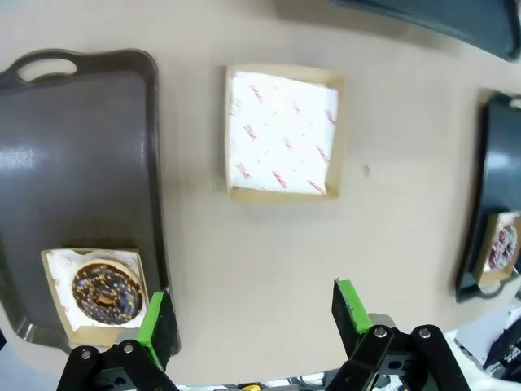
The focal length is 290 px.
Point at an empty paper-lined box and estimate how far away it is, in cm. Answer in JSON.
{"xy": [282, 133], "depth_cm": 33.2}
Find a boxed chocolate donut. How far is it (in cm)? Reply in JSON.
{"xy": [107, 290], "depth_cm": 30.3}
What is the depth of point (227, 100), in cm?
30.3
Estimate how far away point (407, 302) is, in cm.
44.5
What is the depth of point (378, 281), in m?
0.417
